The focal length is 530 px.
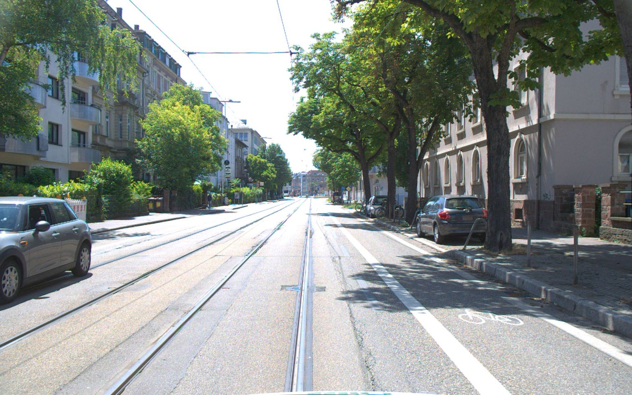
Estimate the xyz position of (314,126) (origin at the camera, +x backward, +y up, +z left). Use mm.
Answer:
(-40665, 4974, 480)

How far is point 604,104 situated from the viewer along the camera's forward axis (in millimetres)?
19336

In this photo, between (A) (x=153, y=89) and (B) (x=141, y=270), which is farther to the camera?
(A) (x=153, y=89)

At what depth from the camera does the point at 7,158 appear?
29901 millimetres

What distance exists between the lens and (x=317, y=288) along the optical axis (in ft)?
28.6

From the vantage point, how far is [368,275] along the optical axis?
1005 centimetres

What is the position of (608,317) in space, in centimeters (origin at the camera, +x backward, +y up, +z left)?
(-684, -151, -370)

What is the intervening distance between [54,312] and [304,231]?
14.3m

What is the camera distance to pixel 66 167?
3692cm

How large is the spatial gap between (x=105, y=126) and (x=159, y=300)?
40.7 meters

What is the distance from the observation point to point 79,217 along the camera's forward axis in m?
10.3

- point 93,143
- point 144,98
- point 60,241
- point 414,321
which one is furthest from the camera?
point 144,98

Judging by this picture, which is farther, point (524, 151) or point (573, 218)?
point (524, 151)

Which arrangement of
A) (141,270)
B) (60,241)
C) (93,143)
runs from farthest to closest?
(93,143)
(141,270)
(60,241)

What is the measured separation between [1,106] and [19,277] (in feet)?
58.2

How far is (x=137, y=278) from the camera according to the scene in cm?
979

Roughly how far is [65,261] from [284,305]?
14.1ft

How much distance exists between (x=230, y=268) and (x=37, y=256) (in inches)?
149

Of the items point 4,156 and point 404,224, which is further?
point 4,156

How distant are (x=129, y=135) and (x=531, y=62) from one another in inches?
1625

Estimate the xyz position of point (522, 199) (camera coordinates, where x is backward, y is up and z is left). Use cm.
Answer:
(-2235, -21, -848)

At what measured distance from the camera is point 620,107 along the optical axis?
63.8ft

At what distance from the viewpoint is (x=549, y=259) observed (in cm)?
1138
